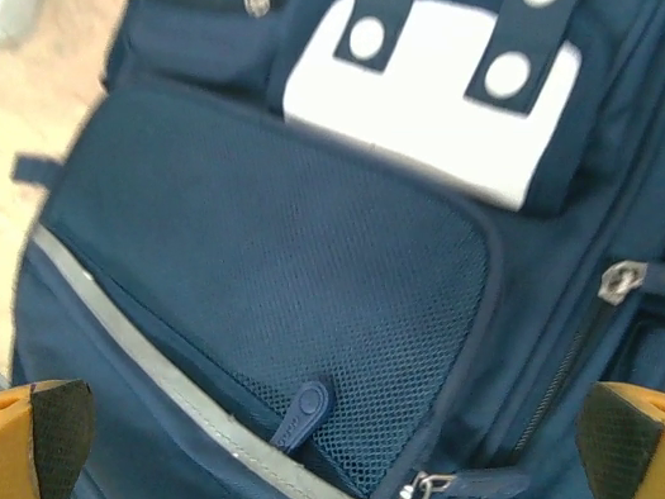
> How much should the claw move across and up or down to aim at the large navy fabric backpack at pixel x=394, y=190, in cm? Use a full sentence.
Move 2.0 cm right and 0.9 cm up to align with the large navy fabric backpack.
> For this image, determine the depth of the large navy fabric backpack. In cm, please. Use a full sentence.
The camera is 17.2 cm from the large navy fabric backpack.
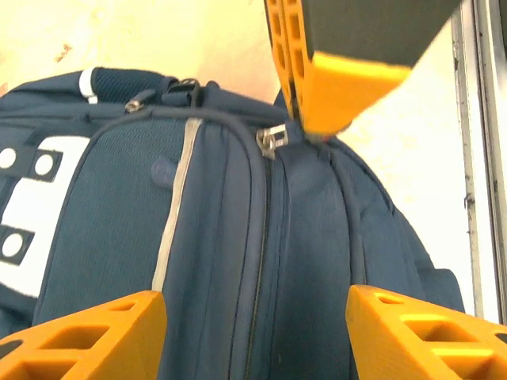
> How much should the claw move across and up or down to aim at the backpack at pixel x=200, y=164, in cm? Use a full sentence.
Move 2.7 cm left and 1.8 cm up to align with the backpack.
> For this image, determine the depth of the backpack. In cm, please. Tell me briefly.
The camera is 14.7 cm from the backpack.
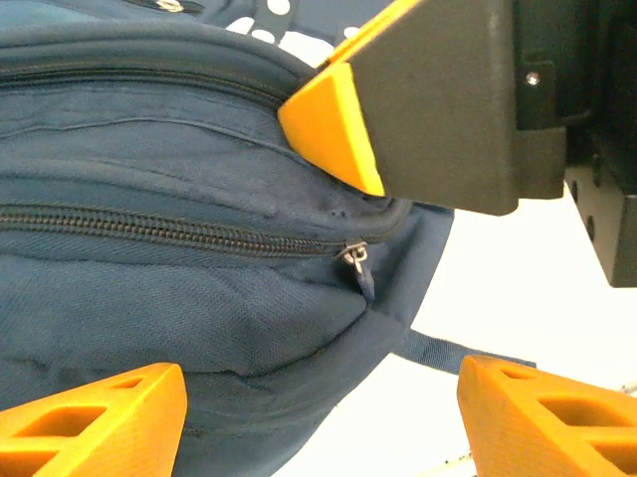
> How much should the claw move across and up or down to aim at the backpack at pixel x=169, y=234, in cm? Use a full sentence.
Move 4.3 cm left and 2.5 cm up to align with the backpack.
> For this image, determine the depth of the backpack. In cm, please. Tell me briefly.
The camera is 10.9 cm from the backpack.
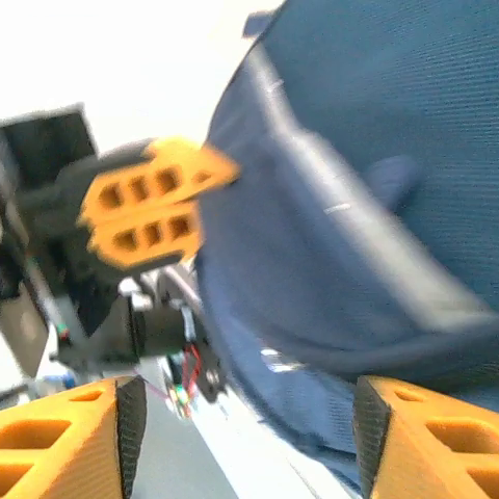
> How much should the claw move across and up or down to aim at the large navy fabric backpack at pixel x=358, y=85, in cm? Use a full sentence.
Move 3.4 cm right and 6.3 cm up to align with the large navy fabric backpack.
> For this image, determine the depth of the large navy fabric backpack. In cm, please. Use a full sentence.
The camera is 13.3 cm from the large navy fabric backpack.
